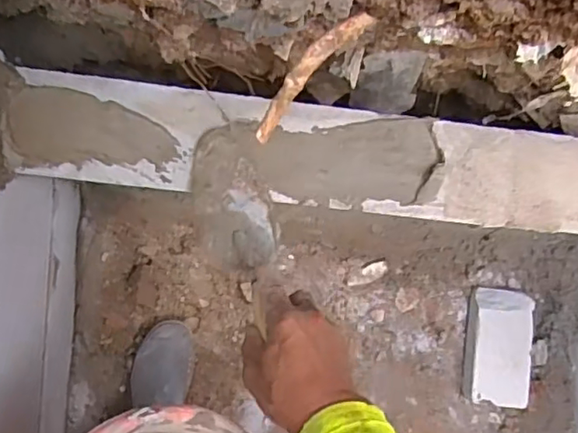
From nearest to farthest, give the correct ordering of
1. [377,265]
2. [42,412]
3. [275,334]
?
[275,334], [42,412], [377,265]

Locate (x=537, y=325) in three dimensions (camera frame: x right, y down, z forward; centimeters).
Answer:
(45.4, 19.9, 110.0)

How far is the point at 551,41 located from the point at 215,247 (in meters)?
0.329

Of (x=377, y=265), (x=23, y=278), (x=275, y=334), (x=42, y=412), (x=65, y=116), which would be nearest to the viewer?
(x=275, y=334)

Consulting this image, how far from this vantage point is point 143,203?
0.957m

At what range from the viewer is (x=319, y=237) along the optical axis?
3.365 feet

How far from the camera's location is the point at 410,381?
3.588 ft

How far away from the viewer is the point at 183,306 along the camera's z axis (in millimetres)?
1004

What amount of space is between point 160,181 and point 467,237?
0.673 metres

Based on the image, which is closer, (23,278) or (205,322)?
(23,278)

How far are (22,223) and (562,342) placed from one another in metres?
0.931

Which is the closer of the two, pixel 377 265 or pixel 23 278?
pixel 23 278

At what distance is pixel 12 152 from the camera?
21.61 inches

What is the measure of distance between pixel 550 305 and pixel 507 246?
0.450ft

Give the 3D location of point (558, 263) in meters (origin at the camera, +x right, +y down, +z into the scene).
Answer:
(0.481, 0.083, 1.070)

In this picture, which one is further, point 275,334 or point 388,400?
point 388,400

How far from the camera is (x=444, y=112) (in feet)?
3.036

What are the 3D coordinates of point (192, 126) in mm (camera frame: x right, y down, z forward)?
(-94, -88, 571)

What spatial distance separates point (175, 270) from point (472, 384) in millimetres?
563

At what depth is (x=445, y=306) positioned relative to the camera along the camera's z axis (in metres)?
1.116

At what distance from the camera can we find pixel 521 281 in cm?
111.2

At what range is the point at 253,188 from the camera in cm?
57.6

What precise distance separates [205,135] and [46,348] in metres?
0.391
